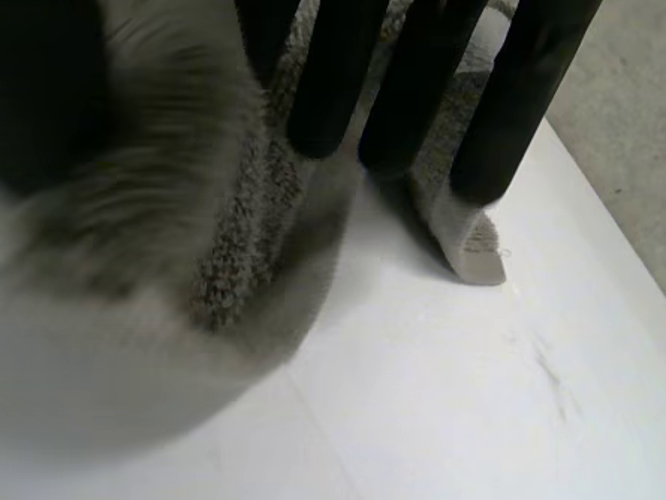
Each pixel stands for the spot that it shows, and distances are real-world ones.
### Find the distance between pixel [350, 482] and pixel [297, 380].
I'd say 3.0 centimetres.

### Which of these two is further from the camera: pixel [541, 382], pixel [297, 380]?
It's pixel [541, 382].

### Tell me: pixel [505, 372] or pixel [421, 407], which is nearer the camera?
Pixel [421, 407] is closer.

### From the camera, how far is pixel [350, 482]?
Pixel [350, 482] sits about 16.0 centimetres away.

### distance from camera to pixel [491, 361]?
Its depth is about 25.2 centimetres.

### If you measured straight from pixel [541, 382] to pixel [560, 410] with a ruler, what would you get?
Around 1.5 centimetres.

